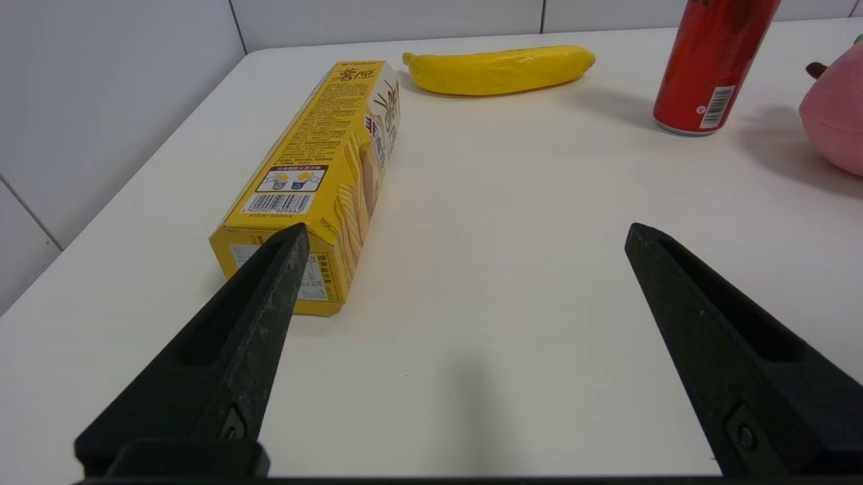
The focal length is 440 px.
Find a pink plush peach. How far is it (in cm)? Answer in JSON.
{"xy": [836, 114], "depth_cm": 28.1}
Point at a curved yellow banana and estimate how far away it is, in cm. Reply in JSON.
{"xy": [499, 69], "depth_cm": 41.1}
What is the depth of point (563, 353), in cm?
20.9
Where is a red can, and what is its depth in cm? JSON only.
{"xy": [711, 64], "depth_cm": 31.8}
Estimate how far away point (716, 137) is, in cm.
35.1
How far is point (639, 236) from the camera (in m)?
0.117
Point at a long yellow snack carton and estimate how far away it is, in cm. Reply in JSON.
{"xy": [323, 175], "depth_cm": 22.0}
